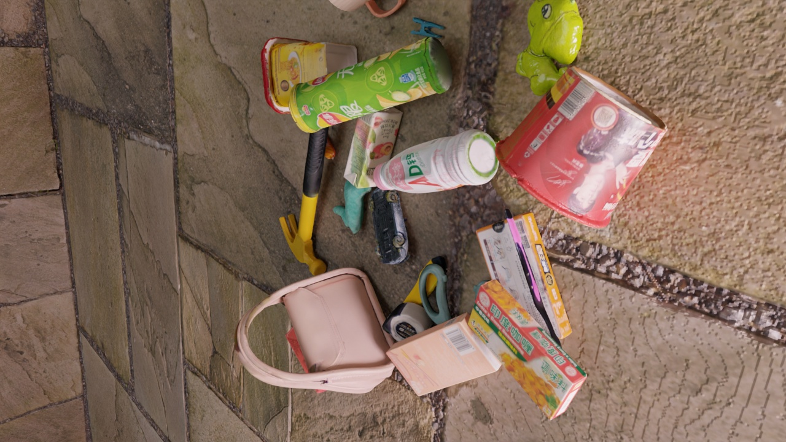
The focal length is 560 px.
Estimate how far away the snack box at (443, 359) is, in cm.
78.7
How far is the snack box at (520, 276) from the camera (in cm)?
69.1
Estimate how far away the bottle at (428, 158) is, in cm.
75.1
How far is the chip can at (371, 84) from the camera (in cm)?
75.1
